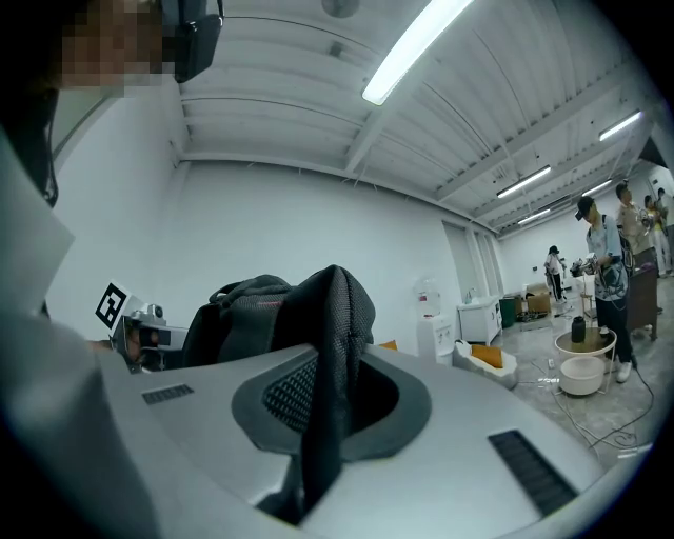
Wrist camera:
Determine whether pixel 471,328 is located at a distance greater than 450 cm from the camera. no
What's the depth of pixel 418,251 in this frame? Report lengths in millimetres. 2186 mm
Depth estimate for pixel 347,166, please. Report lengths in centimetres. 172.2 cm
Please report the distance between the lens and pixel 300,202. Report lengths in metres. 1.497 m
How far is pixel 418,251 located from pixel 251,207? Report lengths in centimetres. 217.7 cm
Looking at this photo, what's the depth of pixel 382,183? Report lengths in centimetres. 198.9 cm
